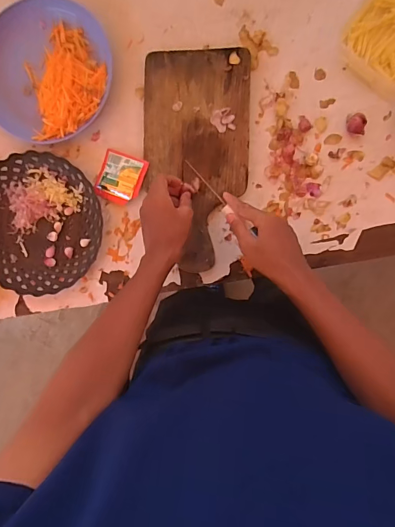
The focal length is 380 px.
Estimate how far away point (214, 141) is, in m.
0.60
